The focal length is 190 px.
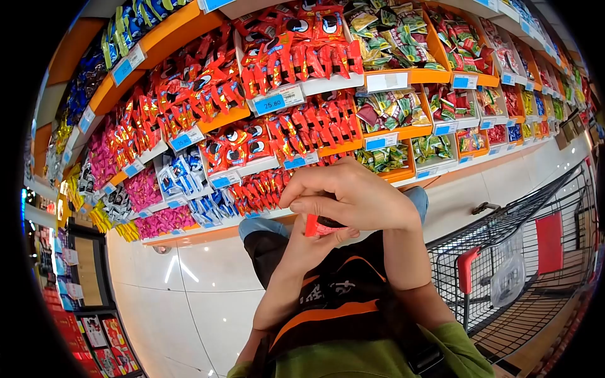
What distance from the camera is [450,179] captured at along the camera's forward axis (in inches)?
46.86

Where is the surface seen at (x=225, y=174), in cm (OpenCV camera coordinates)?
(-24.4, -3.7, 47.7)

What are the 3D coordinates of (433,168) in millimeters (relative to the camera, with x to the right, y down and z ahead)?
(442, -75, 636)

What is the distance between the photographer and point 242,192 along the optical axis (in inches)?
24.00

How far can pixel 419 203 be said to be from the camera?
1.884 ft

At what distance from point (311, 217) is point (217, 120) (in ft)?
0.912

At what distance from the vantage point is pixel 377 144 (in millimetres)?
481

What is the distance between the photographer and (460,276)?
0.922 feet

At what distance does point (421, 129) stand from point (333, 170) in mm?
421

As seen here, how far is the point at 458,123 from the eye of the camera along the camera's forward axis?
0.434 m

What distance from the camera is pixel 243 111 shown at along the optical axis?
323mm

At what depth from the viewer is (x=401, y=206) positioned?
180 millimetres

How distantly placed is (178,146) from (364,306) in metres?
0.474

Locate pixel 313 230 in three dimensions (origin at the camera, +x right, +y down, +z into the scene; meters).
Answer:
(-0.004, 0.050, 0.227)

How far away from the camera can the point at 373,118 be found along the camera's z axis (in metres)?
0.458

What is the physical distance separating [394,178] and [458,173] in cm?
94.9

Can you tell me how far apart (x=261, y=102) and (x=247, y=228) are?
0.471 metres

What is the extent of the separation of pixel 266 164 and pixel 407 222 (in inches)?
15.17
